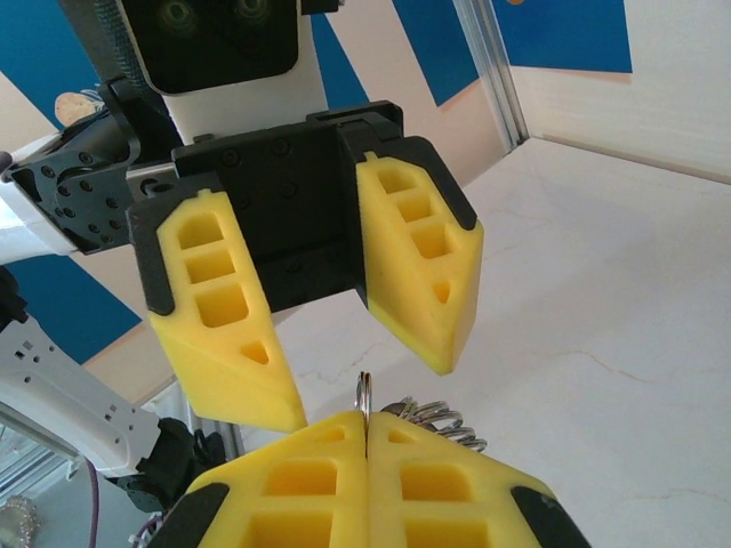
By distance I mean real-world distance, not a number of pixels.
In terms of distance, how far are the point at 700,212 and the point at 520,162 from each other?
31.9cm

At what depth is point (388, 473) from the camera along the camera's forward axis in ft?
0.220

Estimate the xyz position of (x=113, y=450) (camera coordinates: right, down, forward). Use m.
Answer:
(-0.255, 0.180, 0.454)

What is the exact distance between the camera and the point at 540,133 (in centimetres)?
84.2

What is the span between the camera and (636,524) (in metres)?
0.358

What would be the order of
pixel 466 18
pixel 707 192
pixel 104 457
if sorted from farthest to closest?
pixel 466 18 > pixel 707 192 > pixel 104 457

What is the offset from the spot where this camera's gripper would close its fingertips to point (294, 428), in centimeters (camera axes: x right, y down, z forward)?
(-1.6, -0.1, 0.1)

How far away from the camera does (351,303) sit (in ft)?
2.446

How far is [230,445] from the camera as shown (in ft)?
2.068

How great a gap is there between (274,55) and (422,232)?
0.066 meters

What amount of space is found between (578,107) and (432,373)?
19.53 inches

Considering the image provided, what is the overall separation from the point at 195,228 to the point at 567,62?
730 mm

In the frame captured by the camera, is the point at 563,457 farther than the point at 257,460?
Yes

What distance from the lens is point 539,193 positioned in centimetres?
71.4

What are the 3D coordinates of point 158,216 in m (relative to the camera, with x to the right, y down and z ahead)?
(-0.054, -0.015, 0.118)

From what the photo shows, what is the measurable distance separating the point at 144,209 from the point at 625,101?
0.706 metres

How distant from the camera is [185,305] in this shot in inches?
4.00

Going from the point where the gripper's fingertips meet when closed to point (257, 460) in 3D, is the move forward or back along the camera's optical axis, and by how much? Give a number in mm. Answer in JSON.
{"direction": "back", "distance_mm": 24}

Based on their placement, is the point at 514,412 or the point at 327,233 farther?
the point at 514,412

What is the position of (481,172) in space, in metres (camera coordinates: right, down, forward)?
(0.241, -0.206, 0.915)

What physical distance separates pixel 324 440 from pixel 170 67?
0.107 meters

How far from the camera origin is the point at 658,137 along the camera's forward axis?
61.7 centimetres

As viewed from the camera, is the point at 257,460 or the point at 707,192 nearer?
the point at 257,460

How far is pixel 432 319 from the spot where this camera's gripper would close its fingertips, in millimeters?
31

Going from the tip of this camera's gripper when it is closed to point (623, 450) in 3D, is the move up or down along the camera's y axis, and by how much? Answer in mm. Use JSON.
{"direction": "down", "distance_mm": 125}

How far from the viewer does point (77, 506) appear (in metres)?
0.697

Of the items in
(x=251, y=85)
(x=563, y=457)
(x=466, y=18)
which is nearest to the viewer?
(x=251, y=85)
